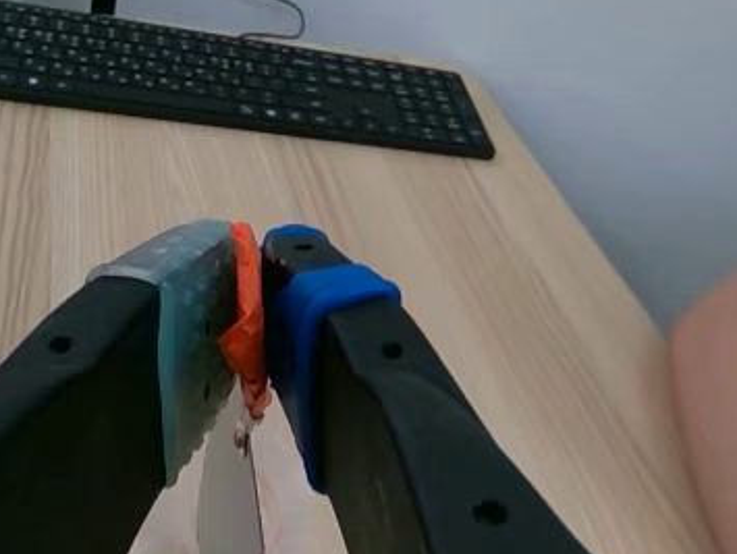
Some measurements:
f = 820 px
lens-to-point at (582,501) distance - 43.4cm.
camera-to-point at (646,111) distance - 74.8cm.
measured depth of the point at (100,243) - 46.5cm.
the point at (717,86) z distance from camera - 71.4cm.
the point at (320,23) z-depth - 83.7cm.
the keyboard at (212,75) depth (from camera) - 61.4cm.
